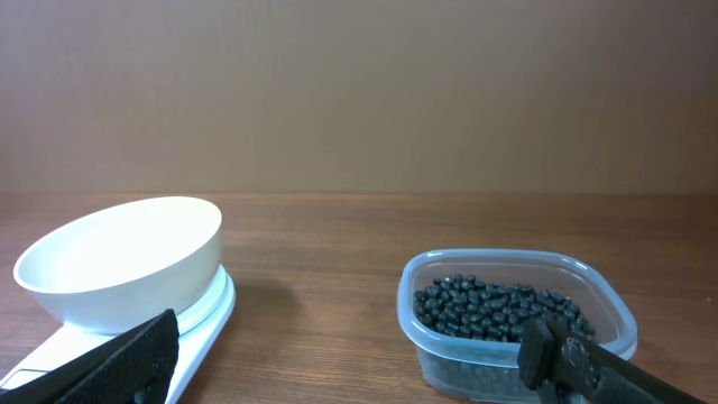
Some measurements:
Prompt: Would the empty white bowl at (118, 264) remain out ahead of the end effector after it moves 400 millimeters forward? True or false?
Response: False

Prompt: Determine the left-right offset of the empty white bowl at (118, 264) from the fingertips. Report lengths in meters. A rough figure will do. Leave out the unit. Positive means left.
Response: +0.26

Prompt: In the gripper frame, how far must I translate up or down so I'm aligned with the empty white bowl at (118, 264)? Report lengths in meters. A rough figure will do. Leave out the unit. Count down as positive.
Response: +0.15

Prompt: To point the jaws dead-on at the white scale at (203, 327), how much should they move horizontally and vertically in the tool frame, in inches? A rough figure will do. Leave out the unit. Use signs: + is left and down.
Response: +6, +7

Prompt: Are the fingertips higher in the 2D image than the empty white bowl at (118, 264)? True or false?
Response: False

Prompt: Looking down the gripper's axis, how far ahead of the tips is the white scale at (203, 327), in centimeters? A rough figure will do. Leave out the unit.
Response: 18

